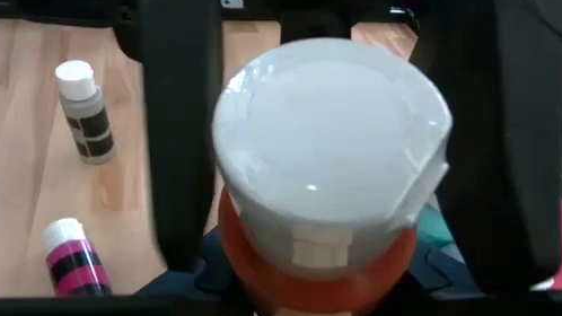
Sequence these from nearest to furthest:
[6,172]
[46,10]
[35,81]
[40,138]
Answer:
[46,10] < [6,172] < [40,138] < [35,81]

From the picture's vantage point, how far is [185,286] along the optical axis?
0.06 meters

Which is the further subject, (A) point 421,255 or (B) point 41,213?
(B) point 41,213

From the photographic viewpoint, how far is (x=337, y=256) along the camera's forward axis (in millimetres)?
42

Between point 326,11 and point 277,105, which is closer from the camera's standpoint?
point 277,105

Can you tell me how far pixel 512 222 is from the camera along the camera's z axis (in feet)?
0.15

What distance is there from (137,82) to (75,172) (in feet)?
0.48

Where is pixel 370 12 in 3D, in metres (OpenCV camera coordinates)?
(0.029, -0.047, 0.119)

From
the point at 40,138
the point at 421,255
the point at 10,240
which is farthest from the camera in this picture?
the point at 40,138

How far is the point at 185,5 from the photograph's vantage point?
5.3 centimetres

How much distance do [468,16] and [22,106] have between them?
1.476 feet

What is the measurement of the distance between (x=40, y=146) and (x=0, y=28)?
0.24 m

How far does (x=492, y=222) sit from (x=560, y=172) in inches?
0.40

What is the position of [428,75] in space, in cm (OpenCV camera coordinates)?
(3.3, -1.8, 8.2)

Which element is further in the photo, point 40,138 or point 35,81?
point 35,81

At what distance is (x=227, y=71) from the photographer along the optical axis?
0.48m

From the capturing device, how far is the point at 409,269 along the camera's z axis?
0.07 m

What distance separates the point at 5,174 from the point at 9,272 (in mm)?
102

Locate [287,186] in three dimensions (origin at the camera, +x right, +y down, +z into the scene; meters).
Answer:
(0.001, 0.003, 0.036)

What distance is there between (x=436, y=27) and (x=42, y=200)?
1.137 feet

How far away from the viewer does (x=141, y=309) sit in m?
0.03

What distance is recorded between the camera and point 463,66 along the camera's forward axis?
0.209 feet

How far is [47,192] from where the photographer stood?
1.062 feet
